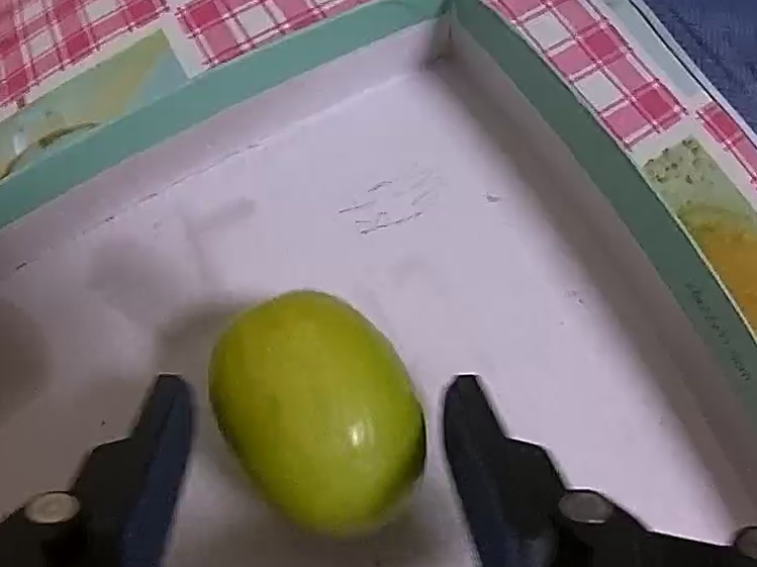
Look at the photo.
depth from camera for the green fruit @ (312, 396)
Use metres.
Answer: 0.106
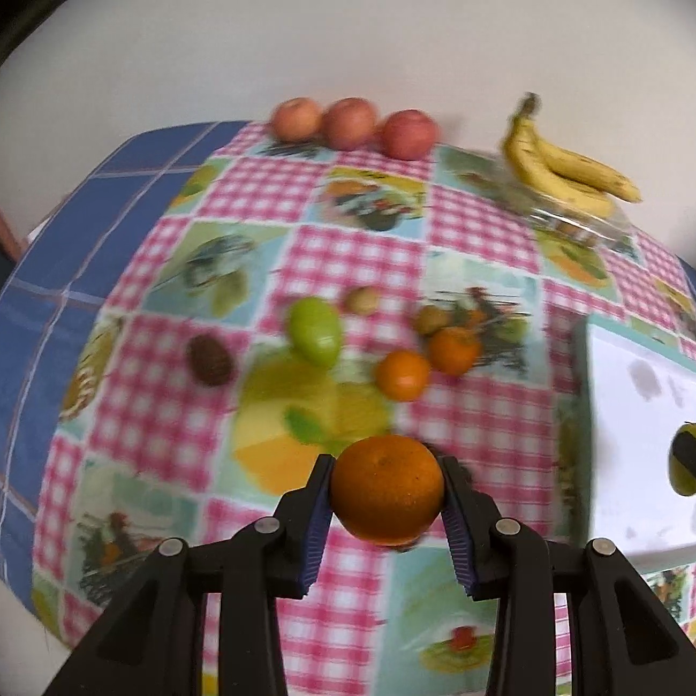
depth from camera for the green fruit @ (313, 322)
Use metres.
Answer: 0.210
